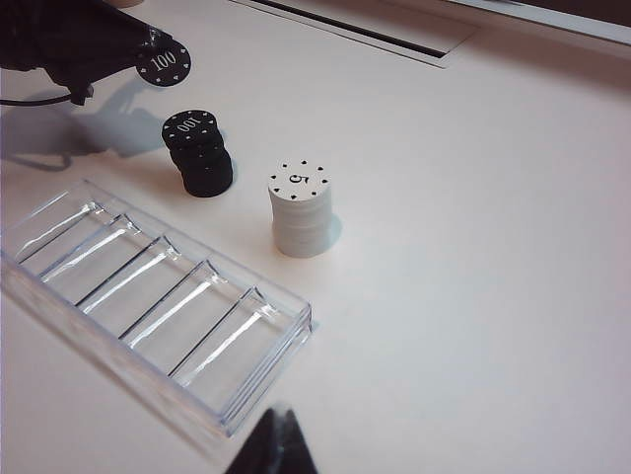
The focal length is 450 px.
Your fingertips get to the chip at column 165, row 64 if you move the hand eleven centimetres to the left, two centimetres up and twenty-eight centimetres forward.
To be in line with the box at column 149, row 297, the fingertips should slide eleven centimetres to the left.
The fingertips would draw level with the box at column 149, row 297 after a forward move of sixteen centimetres.
